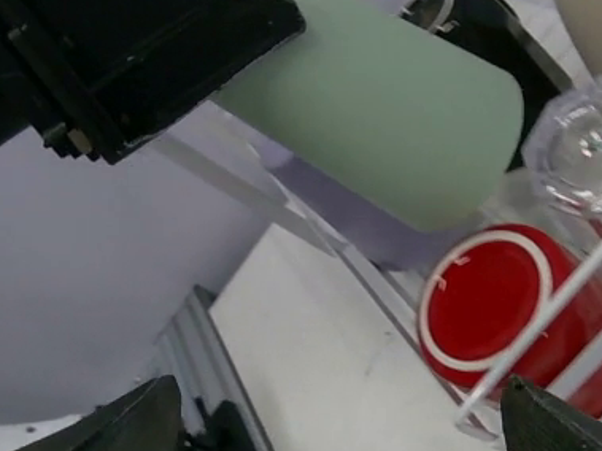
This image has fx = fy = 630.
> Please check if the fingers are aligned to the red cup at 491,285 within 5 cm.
No
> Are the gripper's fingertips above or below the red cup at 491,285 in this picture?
Below
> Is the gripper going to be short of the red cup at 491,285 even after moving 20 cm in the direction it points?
No
